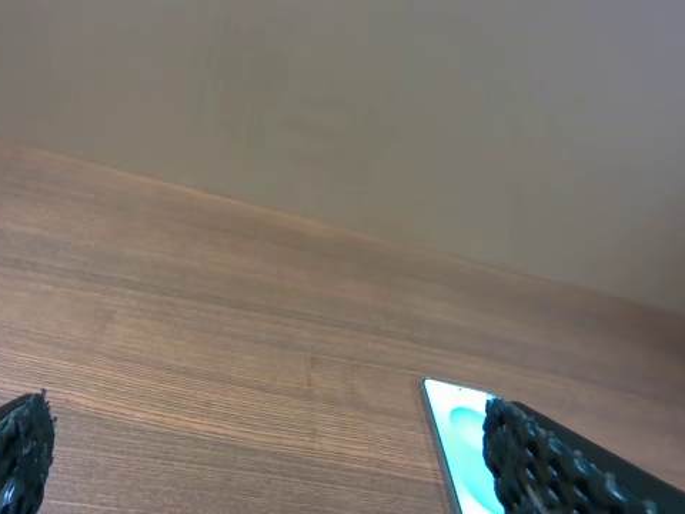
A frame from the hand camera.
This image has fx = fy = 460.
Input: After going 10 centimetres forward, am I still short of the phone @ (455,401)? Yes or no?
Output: yes
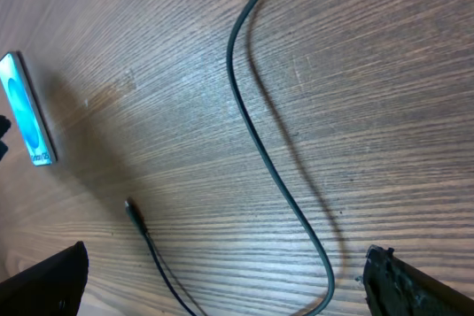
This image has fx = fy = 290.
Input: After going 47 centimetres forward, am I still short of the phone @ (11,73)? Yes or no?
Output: no
